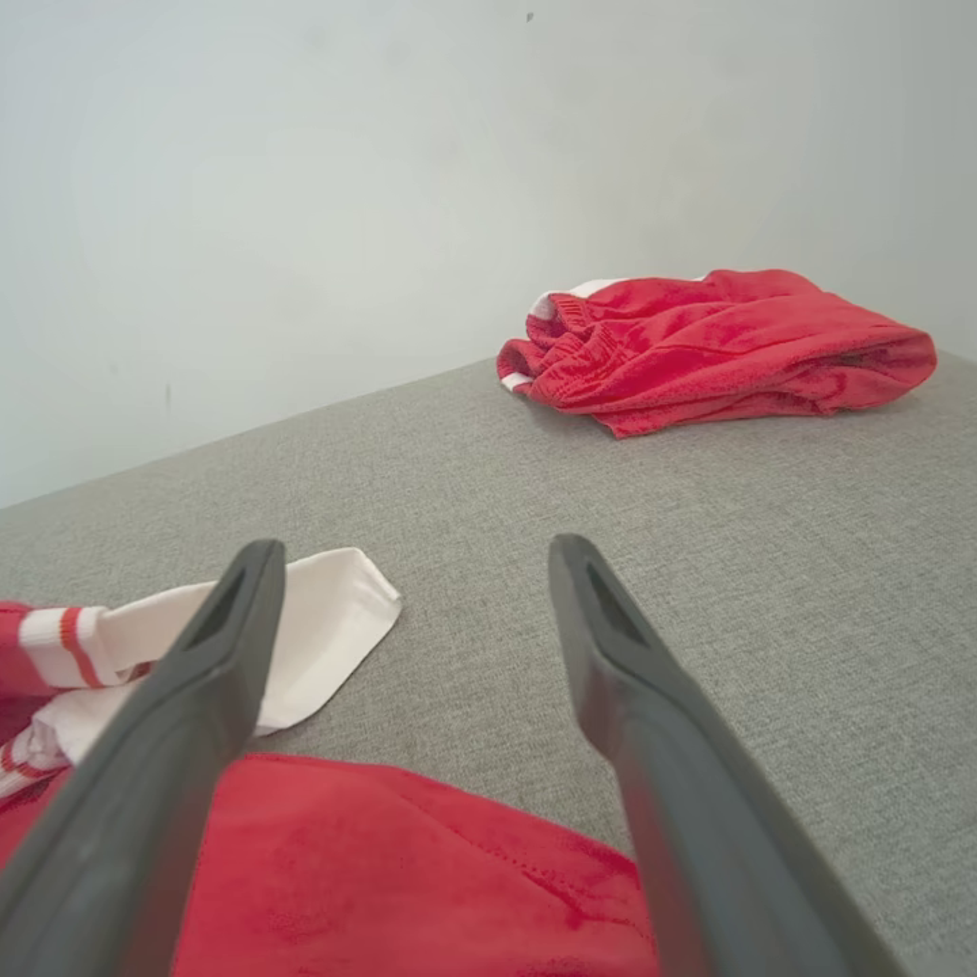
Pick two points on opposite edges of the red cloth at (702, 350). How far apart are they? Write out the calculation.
Actual size ≈ 20.7 cm
Endpoints: (498, 370), (917, 330)
Size in the image = √((917 - 498)² + (370 - 330)²) = 421 px
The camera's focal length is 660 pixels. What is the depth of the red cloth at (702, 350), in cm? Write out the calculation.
Depth = focal length × actual size / size in the image = 660 × 20.7 / 421 = 32.5 cm
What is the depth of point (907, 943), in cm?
13.6
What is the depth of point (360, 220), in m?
0.563
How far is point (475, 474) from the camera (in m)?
0.319
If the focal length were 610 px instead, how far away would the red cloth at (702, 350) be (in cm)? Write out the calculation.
Depth = focal length × actual size / size in the image = 610 × 20.7 / 421 = 30.0 cm
